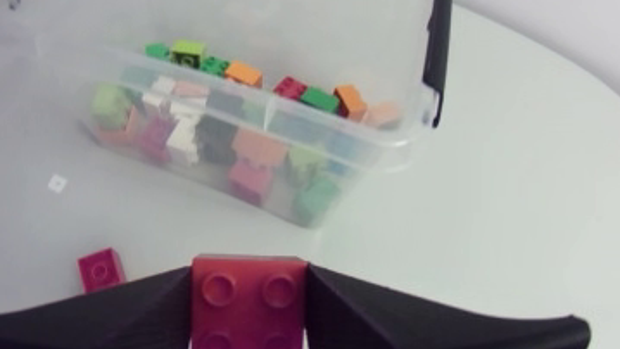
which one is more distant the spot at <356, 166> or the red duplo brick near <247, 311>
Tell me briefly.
The spot at <356, 166>, it's more distant.
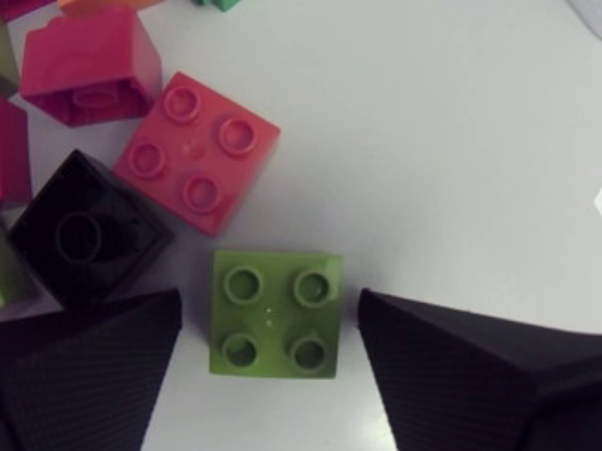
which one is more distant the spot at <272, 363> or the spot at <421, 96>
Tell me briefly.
The spot at <421, 96>, it's more distant.
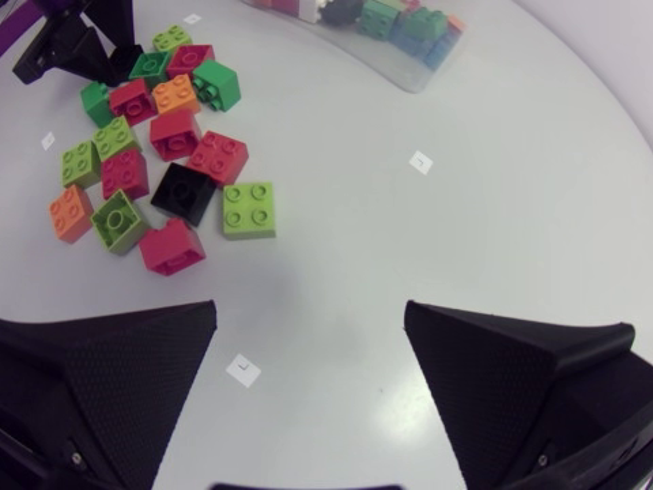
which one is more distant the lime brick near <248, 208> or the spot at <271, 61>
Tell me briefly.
The spot at <271, 61>, it's more distant.
